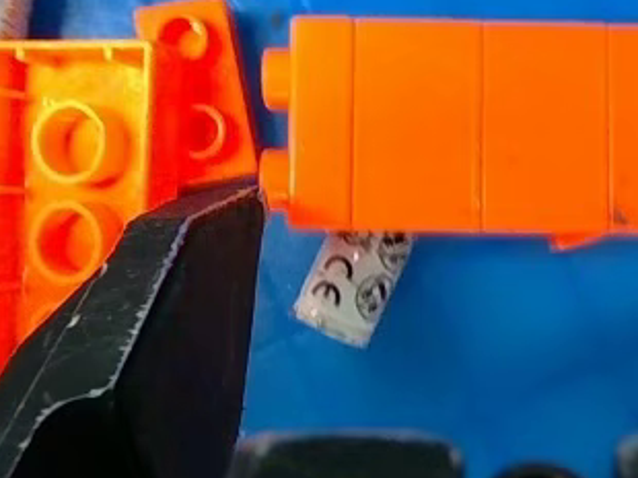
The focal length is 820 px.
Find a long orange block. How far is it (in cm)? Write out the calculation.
Position in the image: (573, 132)
Edge pixels: (494, 232), (499, 24)
Apparent size = √((499 - 494)² + (232 - 24)²) = 208 px
Actual size ≈ 2.8 cm
Distance = focal length × actual size / apparent size = 820 × 2.8 / 208 = 11.0 cm
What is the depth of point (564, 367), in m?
0.136
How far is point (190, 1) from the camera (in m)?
0.125
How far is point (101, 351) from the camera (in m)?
0.063
